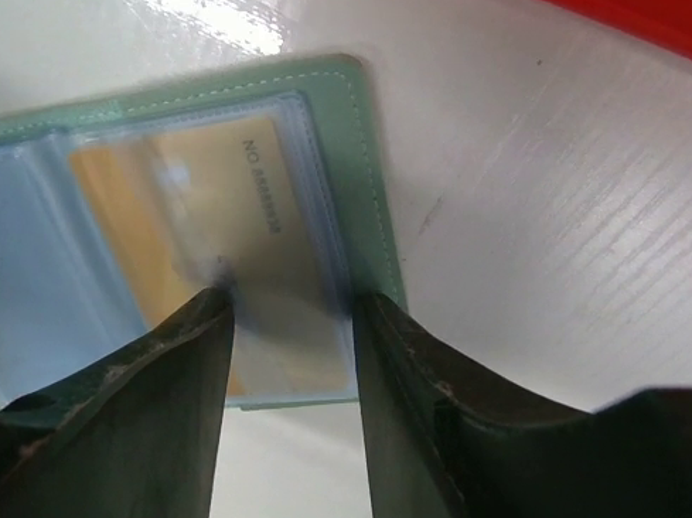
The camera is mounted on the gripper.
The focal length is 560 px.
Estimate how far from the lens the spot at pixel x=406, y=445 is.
7.8 centimetres
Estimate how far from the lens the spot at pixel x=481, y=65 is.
11.6 centimetres
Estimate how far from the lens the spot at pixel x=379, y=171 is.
13.2 centimetres
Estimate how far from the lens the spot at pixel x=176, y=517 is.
8.4 centimetres
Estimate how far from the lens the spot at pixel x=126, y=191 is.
14.2 centimetres
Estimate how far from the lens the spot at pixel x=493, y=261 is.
14.3 centimetres
